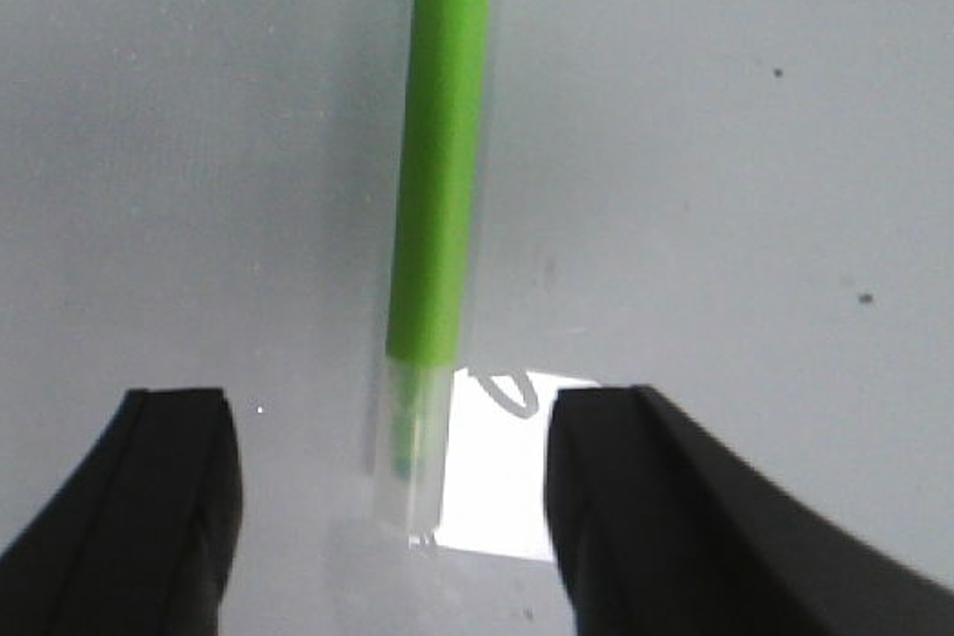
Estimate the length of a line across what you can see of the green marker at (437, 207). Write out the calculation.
Actual size ≈ 1.6 cm
Opposite edges: (398, 204), (469, 210)
Size in pixels = √((469 - 398)² + (210 - 204)²) = 71 px
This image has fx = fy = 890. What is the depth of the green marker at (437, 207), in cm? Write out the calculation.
Distance = focal length × actual size / size in pixels = 890 × 1.6 / 71 = 20.1 cm
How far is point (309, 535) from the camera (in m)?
0.207
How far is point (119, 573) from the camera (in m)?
0.080
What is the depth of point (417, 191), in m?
0.194
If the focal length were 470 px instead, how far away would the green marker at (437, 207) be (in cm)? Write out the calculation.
Distance = focal length × actual size / size in pixels = 470 × 1.6 / 71 = 10.6 cm
